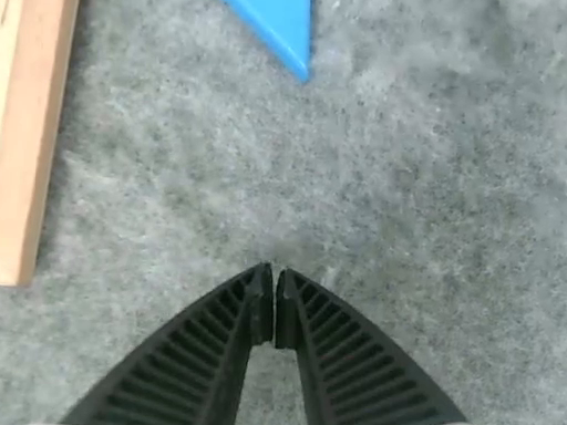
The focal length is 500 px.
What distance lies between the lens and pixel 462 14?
5.81 inches

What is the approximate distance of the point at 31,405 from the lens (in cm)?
13.3

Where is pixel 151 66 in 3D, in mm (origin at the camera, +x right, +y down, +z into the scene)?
(-36, -40, 138)

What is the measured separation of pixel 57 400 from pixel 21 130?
69 millimetres

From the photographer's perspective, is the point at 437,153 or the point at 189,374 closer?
the point at 189,374

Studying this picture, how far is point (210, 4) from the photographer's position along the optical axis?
0.14 metres

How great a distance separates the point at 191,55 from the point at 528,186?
0.11 m

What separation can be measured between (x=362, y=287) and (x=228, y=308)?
0.04 metres

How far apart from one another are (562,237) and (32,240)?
0.15 metres

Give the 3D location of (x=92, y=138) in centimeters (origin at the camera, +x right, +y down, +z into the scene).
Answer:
(-5.0, -2.0, 13.5)

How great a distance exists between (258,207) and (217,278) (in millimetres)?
22

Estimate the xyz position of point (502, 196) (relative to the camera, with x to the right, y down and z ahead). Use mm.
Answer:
(66, -5, 148)

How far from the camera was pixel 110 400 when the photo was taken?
0.08 metres

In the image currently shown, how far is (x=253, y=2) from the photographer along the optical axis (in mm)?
134

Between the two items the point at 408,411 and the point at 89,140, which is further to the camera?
the point at 89,140

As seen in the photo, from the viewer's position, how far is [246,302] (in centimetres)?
11.2

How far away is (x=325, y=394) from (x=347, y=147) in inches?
2.99

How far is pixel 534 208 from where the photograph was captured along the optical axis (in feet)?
0.49

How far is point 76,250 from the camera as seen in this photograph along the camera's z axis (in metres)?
0.13

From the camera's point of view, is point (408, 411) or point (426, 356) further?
point (426, 356)

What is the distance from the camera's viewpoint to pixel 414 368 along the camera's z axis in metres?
0.09
